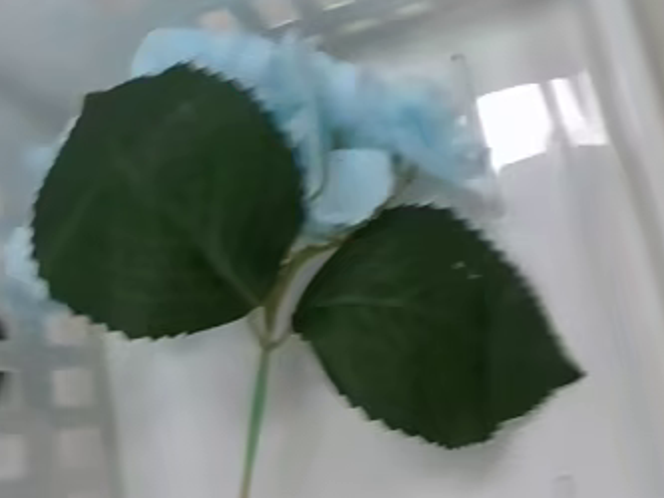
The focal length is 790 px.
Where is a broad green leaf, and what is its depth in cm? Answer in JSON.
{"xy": [429, 325], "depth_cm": 26.8}
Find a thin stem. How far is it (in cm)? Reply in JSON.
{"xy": [260, 395], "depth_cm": 32.9}
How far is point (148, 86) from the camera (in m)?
0.265
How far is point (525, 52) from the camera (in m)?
0.336
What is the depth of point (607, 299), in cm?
31.0
